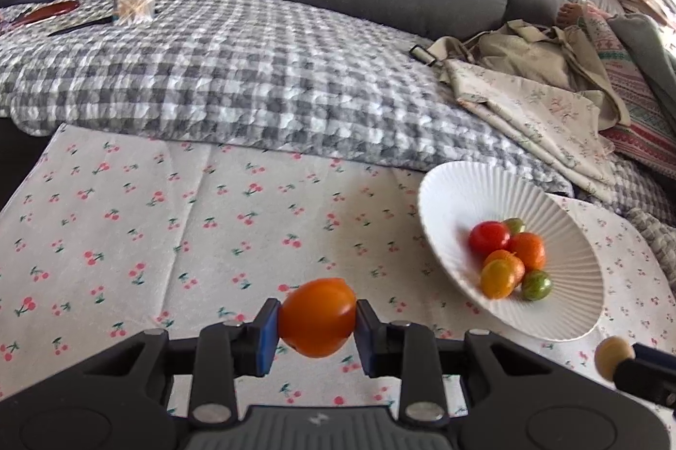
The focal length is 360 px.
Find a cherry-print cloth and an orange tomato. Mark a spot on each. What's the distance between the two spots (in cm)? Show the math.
Cherry-print cloth: at (153, 236), depth ≈ 26.5 cm
Orange tomato: at (318, 316), depth ≈ 13.4 cm
Offset across the image ≈ 13.2 cm
Depth offset = 26.5 - 13.4 = 13.1 cm
Distance = √(offset across the image² + depth offset²) = √(13.2² + 13.1²) = 18.6 cm
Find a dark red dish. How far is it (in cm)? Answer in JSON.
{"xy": [51, 11], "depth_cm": 53.0}
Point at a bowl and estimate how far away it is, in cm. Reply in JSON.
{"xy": [458, 188], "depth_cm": 34.3}
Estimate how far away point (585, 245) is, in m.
0.31
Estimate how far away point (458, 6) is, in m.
0.69
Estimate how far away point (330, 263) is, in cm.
28.2
